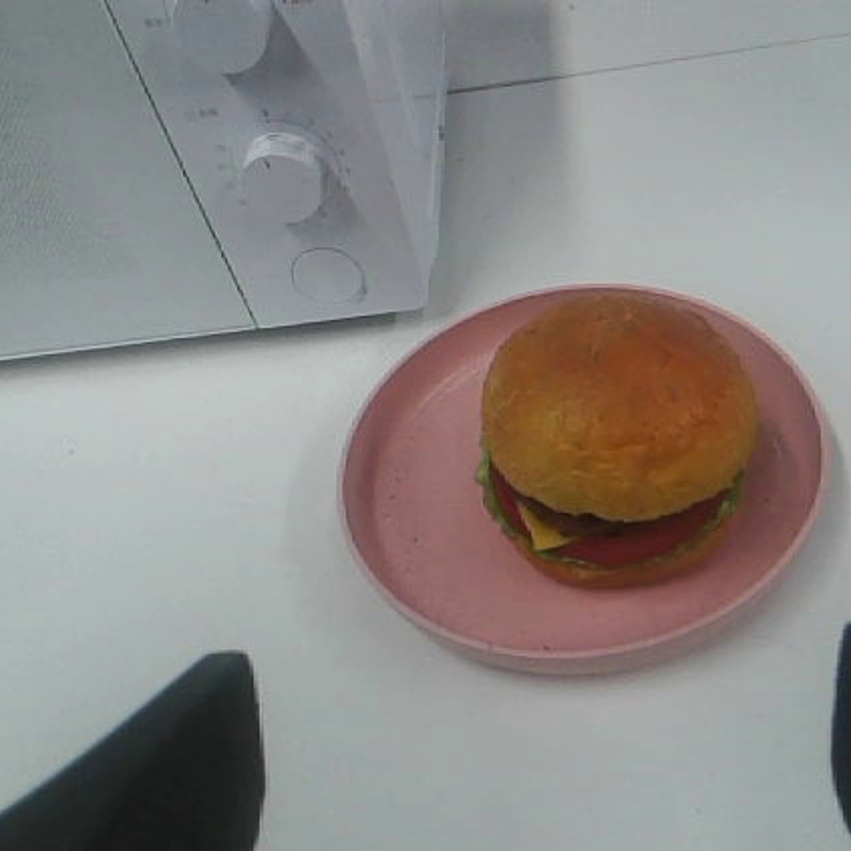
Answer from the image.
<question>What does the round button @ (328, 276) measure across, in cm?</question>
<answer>roughly 3 cm</answer>
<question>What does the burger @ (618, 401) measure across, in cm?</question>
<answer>roughly 10 cm</answer>
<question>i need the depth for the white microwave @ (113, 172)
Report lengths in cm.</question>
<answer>It's 45 cm away.</answer>
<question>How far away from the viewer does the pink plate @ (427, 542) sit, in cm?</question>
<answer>Estimated at 43 cm.</answer>
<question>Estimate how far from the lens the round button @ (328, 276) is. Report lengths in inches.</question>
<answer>20 in, roughly.</answer>
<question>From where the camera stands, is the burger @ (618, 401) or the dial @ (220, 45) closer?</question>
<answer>The burger.</answer>
